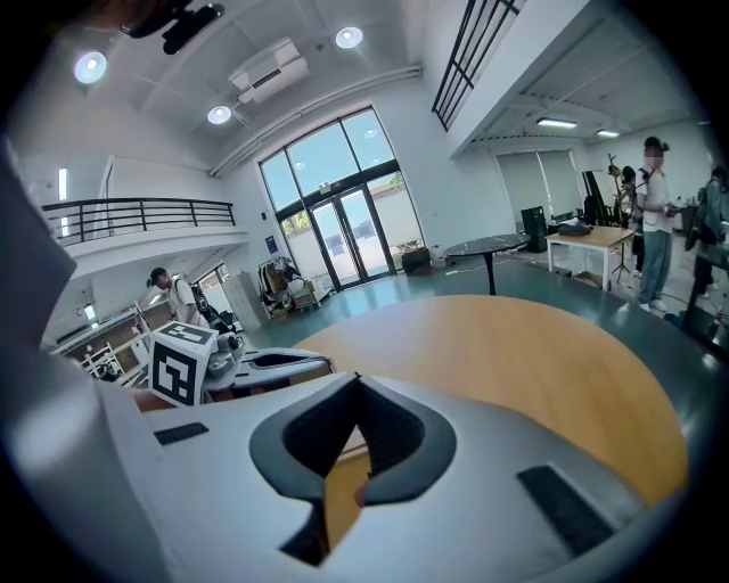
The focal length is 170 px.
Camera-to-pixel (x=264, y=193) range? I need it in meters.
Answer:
3.67 m.
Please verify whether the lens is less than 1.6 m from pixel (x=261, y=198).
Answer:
No.
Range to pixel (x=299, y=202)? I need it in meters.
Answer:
3.80 m.
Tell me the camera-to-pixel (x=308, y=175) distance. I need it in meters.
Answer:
3.58 m.
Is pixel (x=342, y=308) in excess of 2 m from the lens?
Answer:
Yes.
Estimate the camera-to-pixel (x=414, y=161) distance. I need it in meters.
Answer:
3.01 m.
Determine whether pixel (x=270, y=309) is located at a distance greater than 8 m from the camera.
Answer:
No.
